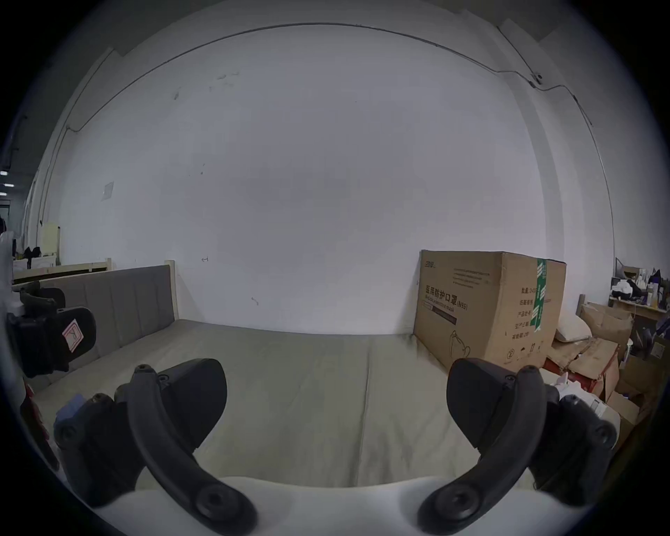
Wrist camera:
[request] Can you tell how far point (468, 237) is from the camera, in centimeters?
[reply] 106.0 centimetres
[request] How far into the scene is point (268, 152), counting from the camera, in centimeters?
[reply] 98.3 centimetres
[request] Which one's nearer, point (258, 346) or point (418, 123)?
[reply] point (258, 346)
